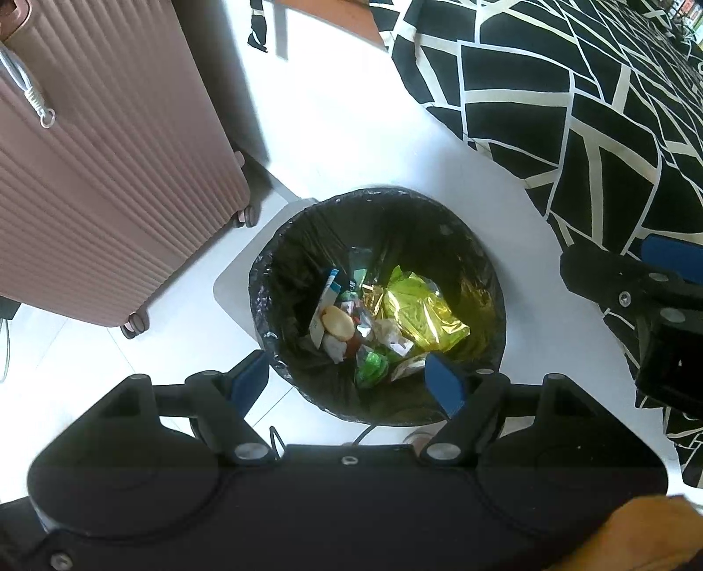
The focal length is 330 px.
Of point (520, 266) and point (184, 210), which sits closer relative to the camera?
point (520, 266)

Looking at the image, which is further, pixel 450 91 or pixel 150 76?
pixel 150 76

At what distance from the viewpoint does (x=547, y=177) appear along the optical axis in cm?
20.0

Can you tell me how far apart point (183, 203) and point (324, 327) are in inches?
14.33

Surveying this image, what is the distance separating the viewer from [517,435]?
5.8 centimetres

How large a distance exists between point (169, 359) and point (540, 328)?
0.784 metres

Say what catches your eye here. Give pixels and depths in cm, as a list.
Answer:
- round biscuit [337, 323]: 51.1 cm
- black liner [395, 197]: 41.3 cm
- ribbed pink suitcase [101, 175]: 36.2 cm
- gold-green foil wrapper [418, 312]: 48.5 cm

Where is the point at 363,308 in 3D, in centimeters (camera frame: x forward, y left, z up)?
(52.1, -2.2, -4.9)

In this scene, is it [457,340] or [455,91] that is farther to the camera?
[457,340]

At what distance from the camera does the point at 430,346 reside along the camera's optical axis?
18.96 inches

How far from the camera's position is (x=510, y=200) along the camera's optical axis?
0.294 meters

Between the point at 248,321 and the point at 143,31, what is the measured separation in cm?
53.3

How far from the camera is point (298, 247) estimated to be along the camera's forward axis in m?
0.421

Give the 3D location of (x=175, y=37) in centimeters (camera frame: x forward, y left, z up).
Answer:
(29.5, 22.5, 31.0)

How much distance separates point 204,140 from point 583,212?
55.1 cm

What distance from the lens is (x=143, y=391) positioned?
0.078m

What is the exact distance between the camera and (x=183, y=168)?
0.502m

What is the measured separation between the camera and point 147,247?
22.18 inches
